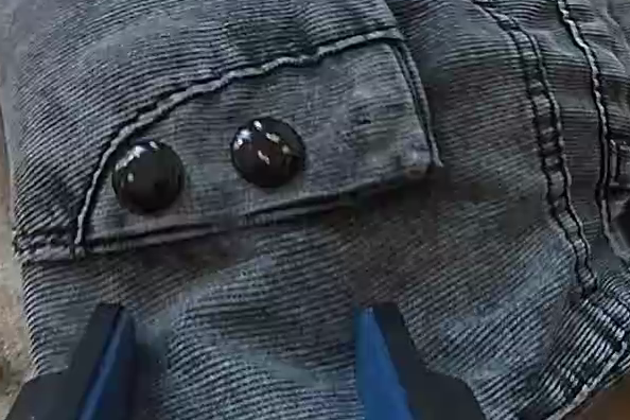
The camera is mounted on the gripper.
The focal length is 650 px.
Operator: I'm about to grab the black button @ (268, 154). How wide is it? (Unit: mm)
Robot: 14
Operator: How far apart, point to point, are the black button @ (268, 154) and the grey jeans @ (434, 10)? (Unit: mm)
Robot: 62
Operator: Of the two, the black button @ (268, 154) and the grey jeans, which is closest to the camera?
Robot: black button
